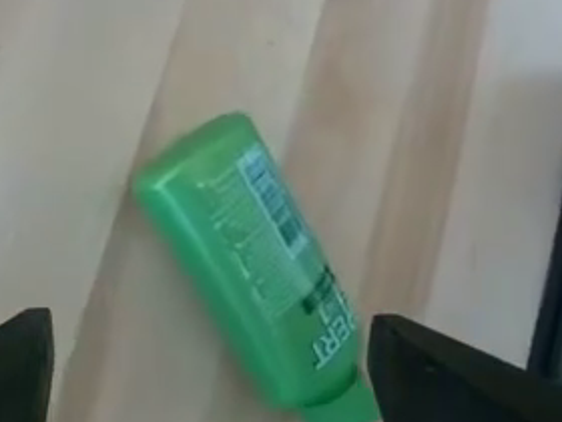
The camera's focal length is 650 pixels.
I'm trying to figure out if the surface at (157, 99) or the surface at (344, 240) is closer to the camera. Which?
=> the surface at (157, 99)
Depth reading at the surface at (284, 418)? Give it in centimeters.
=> approximately 21.2 cm
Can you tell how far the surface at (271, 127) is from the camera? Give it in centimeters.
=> approximately 21.4 cm
